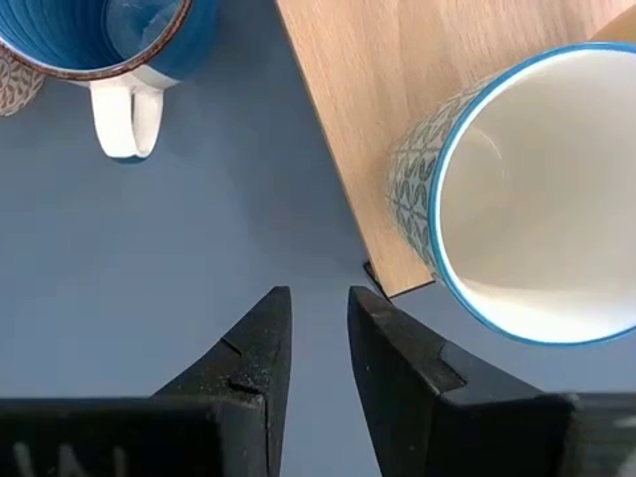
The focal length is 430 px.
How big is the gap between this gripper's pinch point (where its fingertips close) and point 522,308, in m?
0.07

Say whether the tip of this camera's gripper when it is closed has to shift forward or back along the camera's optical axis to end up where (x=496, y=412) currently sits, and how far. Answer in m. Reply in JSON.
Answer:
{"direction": "back", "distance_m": 0.062}

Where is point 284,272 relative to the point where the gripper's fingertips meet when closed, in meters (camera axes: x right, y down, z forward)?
(-0.027, 0.004, 0.178)

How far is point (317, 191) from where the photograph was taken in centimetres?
27.9

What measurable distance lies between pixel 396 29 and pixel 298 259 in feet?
0.48

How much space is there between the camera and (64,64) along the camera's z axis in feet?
0.56

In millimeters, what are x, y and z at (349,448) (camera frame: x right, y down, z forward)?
(22, 152, 311)

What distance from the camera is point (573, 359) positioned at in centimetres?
32.3

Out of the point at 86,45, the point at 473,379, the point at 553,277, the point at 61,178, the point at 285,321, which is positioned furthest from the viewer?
the point at 61,178

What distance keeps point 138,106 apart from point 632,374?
37.4 centimetres

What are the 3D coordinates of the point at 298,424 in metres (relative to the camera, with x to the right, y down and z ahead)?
(-0.014, 0.132, 0.304)

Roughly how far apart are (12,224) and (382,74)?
9.77 inches

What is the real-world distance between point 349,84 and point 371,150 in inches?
1.40

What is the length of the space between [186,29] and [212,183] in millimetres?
120

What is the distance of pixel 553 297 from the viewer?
0.501 feet

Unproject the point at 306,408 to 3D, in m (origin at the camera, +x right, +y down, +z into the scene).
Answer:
(-0.009, 0.120, 0.303)

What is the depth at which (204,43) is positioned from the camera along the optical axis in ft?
0.70

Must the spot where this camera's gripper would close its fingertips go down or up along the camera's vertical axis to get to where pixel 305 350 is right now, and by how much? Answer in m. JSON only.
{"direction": "down", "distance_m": 0.058}

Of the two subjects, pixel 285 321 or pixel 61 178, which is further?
pixel 61 178

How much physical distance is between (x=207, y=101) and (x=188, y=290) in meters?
0.12

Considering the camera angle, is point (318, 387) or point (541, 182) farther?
point (318, 387)

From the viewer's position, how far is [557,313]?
14.2 centimetres

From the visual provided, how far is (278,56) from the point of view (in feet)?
0.88

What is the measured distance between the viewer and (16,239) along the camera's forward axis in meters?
0.27

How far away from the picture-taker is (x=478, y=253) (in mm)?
208

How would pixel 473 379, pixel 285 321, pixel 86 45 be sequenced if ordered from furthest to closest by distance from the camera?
1. pixel 86 45
2. pixel 285 321
3. pixel 473 379
